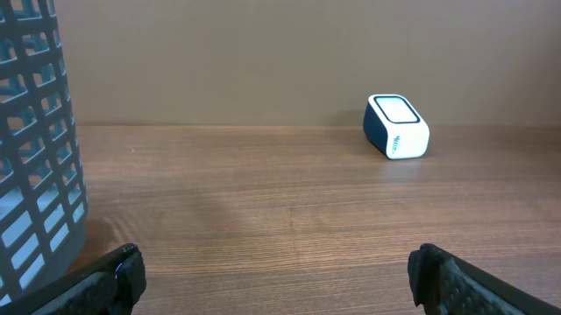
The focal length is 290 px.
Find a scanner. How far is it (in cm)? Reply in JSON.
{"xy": [396, 127], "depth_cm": 50.6}
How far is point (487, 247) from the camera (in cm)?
34.6
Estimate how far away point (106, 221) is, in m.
0.35
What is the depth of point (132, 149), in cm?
50.6
